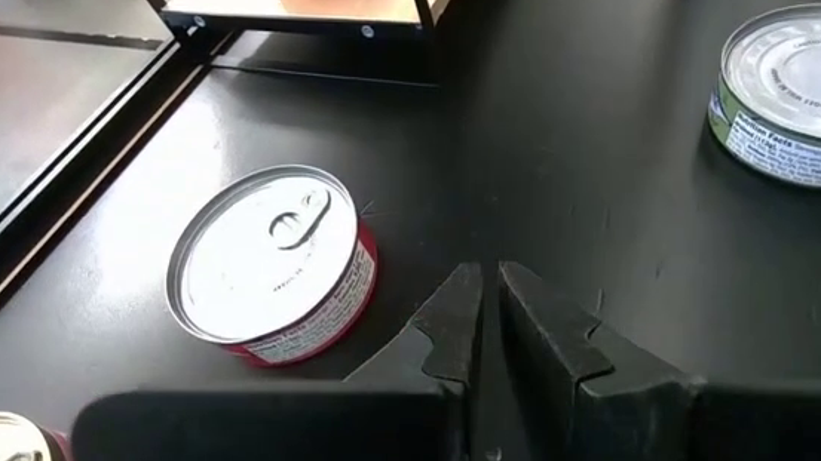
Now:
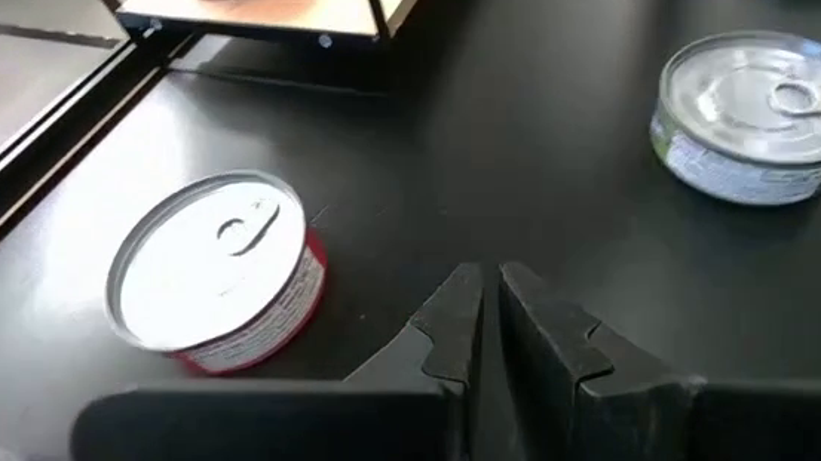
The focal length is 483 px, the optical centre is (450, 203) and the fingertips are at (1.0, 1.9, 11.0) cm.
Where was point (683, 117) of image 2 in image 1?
[745, 97]
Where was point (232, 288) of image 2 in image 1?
[286, 282]
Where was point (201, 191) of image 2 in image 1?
[252, 186]
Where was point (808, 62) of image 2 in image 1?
out of view
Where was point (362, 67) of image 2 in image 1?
[404, 57]
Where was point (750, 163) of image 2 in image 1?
out of view
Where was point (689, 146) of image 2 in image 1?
[752, 127]
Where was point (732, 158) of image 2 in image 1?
[800, 140]
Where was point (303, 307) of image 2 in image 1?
[357, 300]
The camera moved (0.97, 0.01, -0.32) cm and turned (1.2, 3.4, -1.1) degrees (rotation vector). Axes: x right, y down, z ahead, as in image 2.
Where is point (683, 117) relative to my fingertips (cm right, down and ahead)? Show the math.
Match in image 1: (745, 97)
Lens distortion: small
With the camera's turn undone = (745, 97) rotated by (-1.2, -3.4, 1.1) degrees = (708, 116)
Disparity in x = 708 - 683 = 25 px
Pixels from centre = 708 - 450 = 258 px
Depth = (focal length · move right - pixels from centre · move ahead) / disparity = (483 · 0.97 - 258 · (-0.32)) / 25 = (468.51 - (-82.56)) / 25 = 551.07 / 25 = 22.0 cm
Right of the camera = (x - centre x) · depth / focal length = (683 - 450) · 22.0 / 483 = 10.6 cm
Down from the camera = (y - centre y) · depth / focal length = (117 - 203) · 22.0 / 483 = -3.9 cm
Offset = (right, down, depth) - fingertips = (10.6, -3.9, 22.0) - (1.0, 1.9, 11.0) = (9.6, -5.8, 11.0) cm
Is that point where the fingertips would close? no
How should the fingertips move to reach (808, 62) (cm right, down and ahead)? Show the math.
Match in image 1: out of view, so can't triangulate
Estimated depth ≈ 21.8 cm
Right of the camera ≈ 16.4 cm
Down from the camera ≈ -6.4 cm
Offset = (right, down, depth) - fingertips = (16.4, -6.4, 21.8) - (1.0, 1.9, 11.0) = (15.4, -8.3, 10.8) cm
Is that point where the fingertips would close? no
